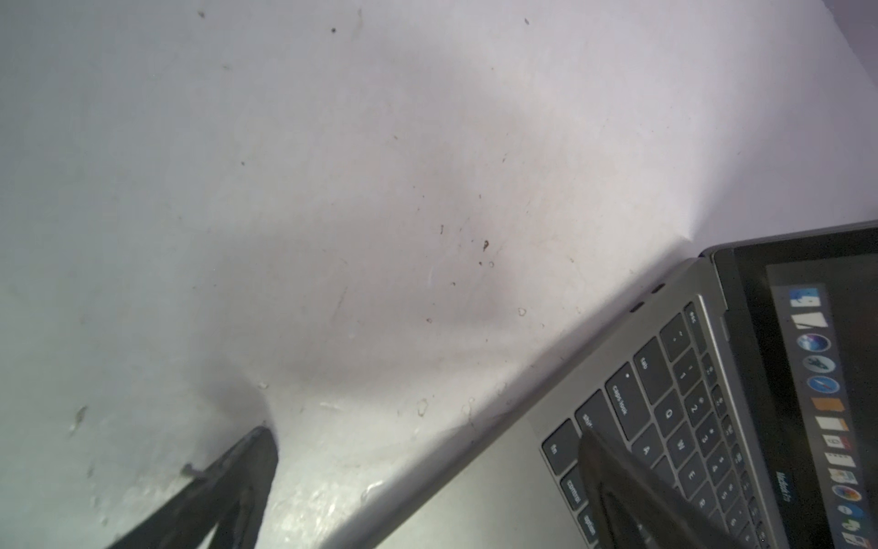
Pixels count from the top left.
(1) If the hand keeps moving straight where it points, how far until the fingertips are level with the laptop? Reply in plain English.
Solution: Estimated 5.7 centimetres.
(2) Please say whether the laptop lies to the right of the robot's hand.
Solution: yep
